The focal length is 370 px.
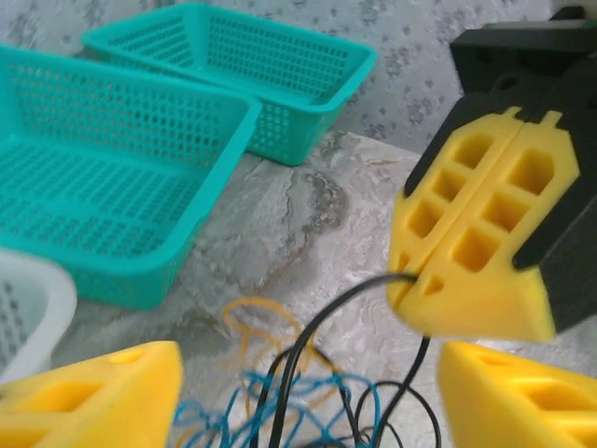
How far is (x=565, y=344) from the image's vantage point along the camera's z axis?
34.5 centimetres

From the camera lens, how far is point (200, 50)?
0.65 meters

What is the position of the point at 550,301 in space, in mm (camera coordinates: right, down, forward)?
(60, 19, 88)

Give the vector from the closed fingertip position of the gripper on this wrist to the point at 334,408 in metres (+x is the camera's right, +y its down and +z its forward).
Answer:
(0.023, 0.105, 0.184)

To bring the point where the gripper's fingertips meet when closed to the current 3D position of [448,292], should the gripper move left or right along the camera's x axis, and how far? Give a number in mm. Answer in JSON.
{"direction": "right", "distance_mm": 37}

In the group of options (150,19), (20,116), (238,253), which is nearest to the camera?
(238,253)

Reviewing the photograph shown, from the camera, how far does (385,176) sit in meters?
0.51

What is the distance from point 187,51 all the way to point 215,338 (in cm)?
53.6

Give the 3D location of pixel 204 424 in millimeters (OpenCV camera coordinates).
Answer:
(-70, 142, 258)

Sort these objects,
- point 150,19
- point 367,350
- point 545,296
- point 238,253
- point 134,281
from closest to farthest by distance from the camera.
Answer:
point 545,296 < point 134,281 < point 367,350 < point 238,253 < point 150,19

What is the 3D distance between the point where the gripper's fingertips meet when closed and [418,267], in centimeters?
4.1

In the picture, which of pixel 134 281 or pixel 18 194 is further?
pixel 18 194

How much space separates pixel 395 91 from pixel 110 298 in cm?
51.6

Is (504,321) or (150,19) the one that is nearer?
(504,321)

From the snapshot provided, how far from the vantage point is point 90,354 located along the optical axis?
28.2 cm

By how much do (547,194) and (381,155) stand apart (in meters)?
0.48

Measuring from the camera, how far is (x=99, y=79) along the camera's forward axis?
0.41 metres

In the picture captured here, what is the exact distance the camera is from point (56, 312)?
0.19 meters

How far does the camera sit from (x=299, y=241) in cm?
39.8

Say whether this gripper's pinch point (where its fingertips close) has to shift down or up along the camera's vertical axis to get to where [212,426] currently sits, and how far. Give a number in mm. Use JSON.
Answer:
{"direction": "down", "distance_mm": 108}

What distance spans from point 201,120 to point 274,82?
0.27m

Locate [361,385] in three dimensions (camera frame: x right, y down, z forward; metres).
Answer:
(0.047, 0.129, 0.293)

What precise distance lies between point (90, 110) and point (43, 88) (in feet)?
0.19

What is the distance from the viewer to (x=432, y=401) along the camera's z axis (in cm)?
29.0

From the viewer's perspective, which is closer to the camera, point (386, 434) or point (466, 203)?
point (466, 203)

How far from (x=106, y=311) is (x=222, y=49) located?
512 millimetres

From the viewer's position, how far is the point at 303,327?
0.32 metres
